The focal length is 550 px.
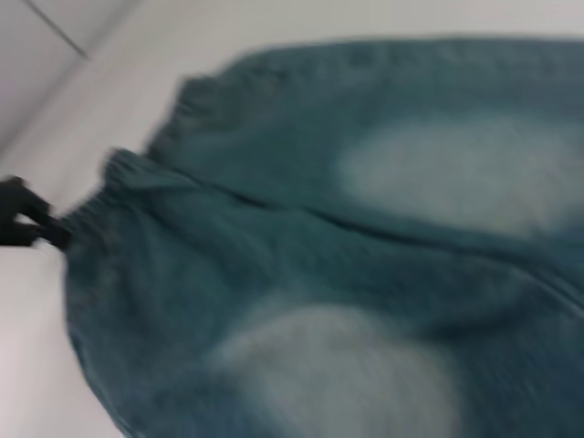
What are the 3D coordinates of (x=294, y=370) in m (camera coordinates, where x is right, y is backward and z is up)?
(-0.002, -0.341, -0.092)

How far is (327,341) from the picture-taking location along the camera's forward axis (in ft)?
1.11

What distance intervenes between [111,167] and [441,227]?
1.170ft

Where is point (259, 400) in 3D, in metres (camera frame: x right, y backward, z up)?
(-0.024, -0.342, -0.111)

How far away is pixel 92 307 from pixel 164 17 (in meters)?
0.43

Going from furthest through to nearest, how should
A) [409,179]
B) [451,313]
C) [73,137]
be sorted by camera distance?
[73,137] → [409,179] → [451,313]

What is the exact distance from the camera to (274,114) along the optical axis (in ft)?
1.59

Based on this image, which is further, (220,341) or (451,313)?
(220,341)

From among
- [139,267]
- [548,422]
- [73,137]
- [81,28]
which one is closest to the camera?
[548,422]

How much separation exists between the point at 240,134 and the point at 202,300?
0.519 ft

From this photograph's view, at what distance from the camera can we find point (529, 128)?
342 mm

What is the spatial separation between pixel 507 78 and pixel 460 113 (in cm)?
3.9

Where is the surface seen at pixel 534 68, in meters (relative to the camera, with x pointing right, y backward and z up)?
(0.156, -0.369, 0.100)

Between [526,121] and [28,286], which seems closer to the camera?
[526,121]

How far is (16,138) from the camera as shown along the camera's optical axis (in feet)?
2.55

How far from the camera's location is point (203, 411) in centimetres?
35.9

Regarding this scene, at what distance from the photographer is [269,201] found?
1.400 feet

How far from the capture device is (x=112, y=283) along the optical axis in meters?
0.48

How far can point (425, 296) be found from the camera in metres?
0.32

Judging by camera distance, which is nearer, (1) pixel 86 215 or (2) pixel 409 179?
(2) pixel 409 179

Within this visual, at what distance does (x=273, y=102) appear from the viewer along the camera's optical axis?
49.6 centimetres

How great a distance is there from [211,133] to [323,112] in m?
0.12

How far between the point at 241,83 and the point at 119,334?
25.9 cm
